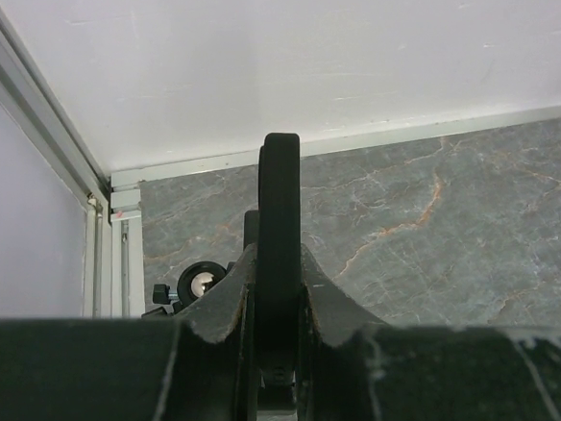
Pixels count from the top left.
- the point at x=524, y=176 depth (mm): 449
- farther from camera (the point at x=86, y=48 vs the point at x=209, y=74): point at x=209, y=74
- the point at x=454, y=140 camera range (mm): 475
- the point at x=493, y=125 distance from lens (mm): 492
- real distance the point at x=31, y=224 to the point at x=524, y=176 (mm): 530
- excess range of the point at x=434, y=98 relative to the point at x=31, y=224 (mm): 140
